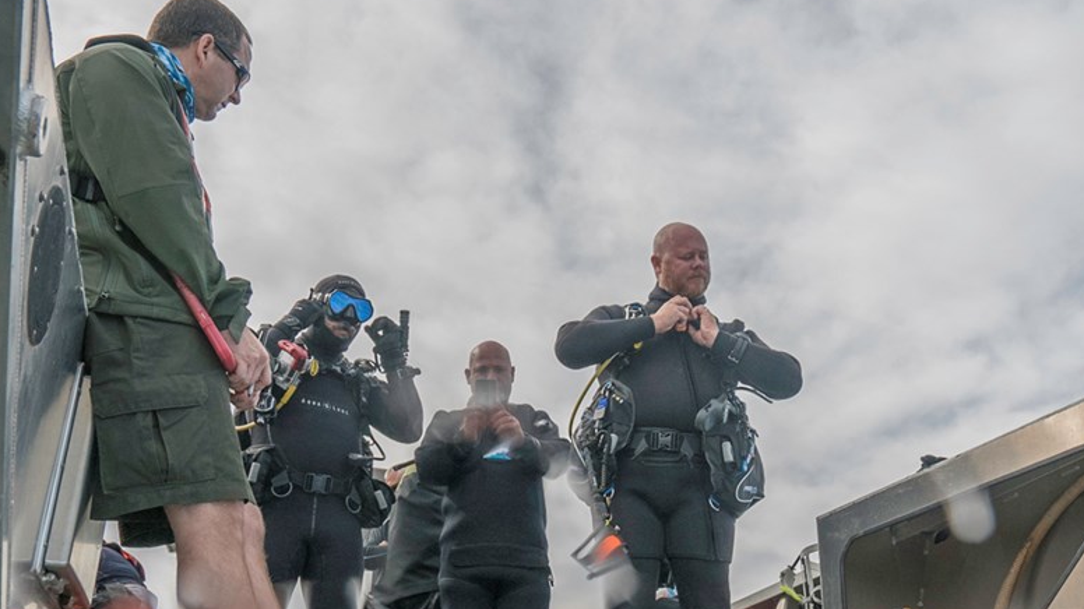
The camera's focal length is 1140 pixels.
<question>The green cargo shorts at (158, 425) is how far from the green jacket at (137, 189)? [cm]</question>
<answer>46.8 cm.</answer>
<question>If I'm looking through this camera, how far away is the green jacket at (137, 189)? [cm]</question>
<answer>224.9 cm.</answer>
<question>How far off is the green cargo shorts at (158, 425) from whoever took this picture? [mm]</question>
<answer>2239 mm.</answer>
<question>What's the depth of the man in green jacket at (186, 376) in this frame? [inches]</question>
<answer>89.2 in.</answer>
